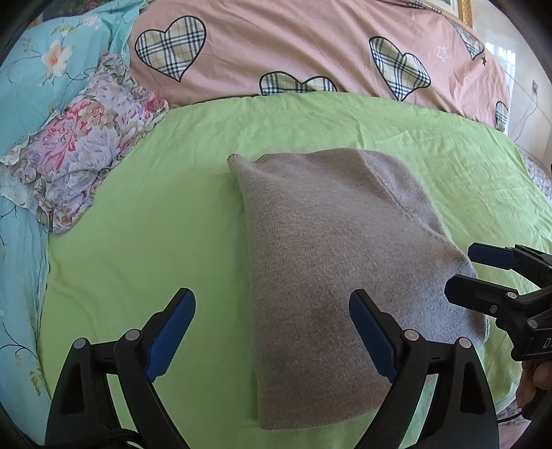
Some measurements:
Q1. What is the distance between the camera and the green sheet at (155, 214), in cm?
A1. 28.0cm.

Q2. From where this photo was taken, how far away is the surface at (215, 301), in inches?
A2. 7.6in.

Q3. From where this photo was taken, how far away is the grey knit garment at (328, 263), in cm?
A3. 14.9cm.

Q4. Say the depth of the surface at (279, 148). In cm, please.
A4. 34.9cm.

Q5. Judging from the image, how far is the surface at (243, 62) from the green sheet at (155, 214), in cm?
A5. 41.5cm.

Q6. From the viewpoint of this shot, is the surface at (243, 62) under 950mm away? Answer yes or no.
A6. Yes.

